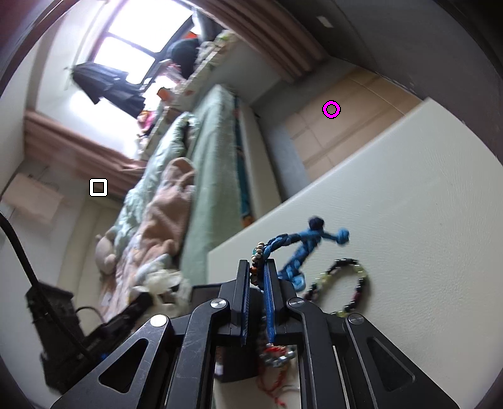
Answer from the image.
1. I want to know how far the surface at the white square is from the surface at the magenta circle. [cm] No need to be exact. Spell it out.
Two hundred forty-three centimetres.
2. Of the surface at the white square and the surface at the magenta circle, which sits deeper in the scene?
The surface at the white square.
